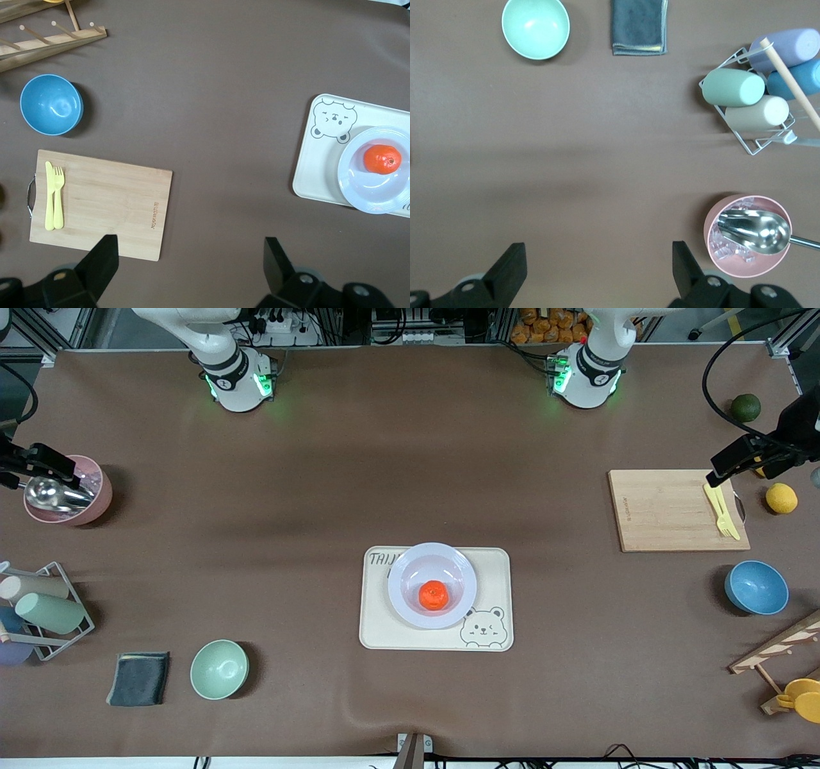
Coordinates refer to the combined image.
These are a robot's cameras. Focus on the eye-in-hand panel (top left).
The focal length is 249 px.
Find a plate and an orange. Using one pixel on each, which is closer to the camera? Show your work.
Plate: at (365, 195), depth: about 64.6 cm
Orange: at (382, 160), depth: about 57.9 cm
Depths: 57.9 < 64.6
Answer: orange
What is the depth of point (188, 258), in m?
0.653
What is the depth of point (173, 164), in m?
0.626
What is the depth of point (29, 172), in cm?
61.6
